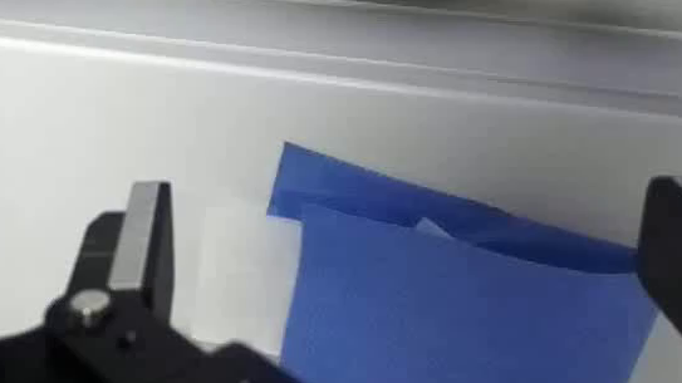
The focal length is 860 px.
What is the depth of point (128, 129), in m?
0.460
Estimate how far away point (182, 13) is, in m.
0.567
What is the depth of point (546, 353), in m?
0.386
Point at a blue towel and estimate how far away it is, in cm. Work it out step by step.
Location: (427, 315)
Opposite edges: (293, 297), (628, 377)
Apparent size = √((628 − 293)² + (377 − 297)²) = 344 px
Physical size ≈ 15.7 cm
Depth = focal length × physical size / apparent size = 860 × 15.7 / 344 = 39.2 cm
